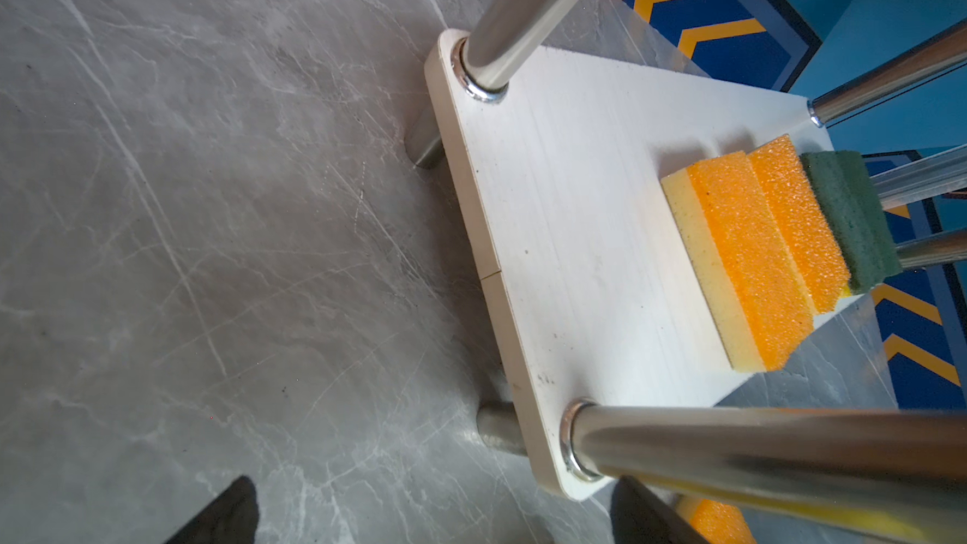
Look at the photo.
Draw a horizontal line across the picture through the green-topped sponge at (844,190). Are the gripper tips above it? no
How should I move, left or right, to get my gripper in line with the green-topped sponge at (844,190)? right
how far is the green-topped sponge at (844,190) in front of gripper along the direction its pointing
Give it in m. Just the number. 0.249
